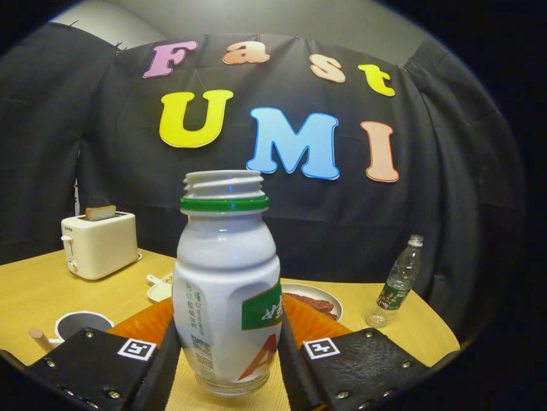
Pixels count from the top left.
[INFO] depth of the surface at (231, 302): 0.07 meters
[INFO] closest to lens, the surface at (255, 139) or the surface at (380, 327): the surface at (380, 327)
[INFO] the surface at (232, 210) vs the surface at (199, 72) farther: the surface at (199, 72)
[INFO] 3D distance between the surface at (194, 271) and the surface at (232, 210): 0.03 meters
